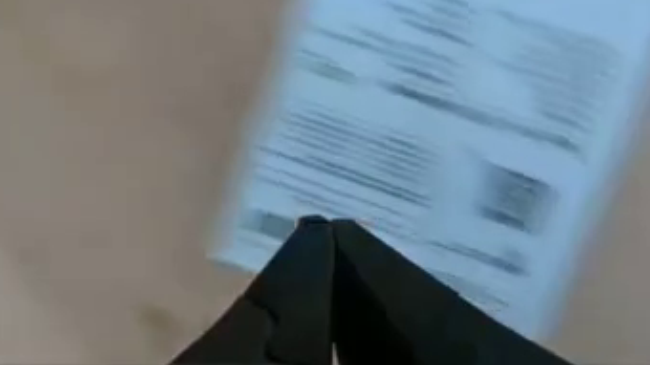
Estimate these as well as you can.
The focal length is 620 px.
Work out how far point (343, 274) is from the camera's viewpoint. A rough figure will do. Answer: Along the camera's viewing axis, point (343, 274) is 87 millimeters out.
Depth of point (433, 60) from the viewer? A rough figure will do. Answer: The photo places point (433, 60) at a depth of 166 millimeters.
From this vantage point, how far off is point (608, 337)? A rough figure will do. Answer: Point (608, 337) sits 175 millimeters from the camera.
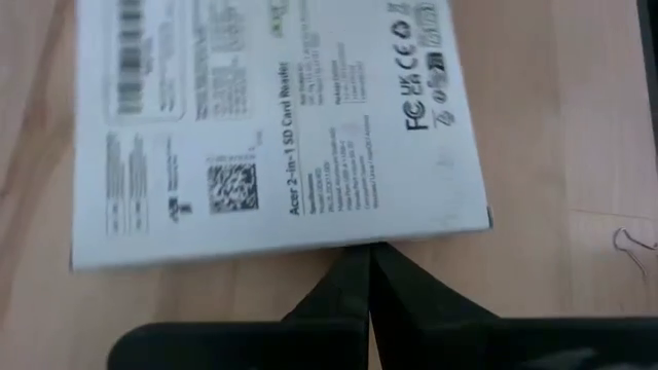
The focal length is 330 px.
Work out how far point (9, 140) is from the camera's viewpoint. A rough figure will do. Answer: Along the camera's viewing axis, point (9, 140) is 91 millimeters out.
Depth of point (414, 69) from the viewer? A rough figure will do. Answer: The photo places point (414, 69) at a depth of 88 millimeters.
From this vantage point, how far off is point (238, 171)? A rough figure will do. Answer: Point (238, 171) sits 77 millimeters from the camera.
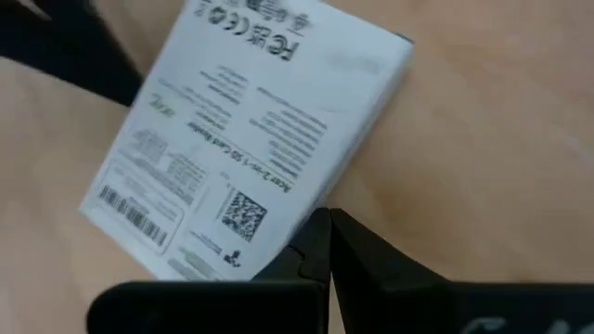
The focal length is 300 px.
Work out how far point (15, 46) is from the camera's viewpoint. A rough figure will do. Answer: Along the camera's viewing axis, point (15, 46) is 99 millimeters out.
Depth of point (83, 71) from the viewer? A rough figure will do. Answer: The photo places point (83, 71) at a depth of 111 millimeters.
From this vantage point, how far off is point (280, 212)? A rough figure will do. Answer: Point (280, 212) sits 102 millimeters from the camera.
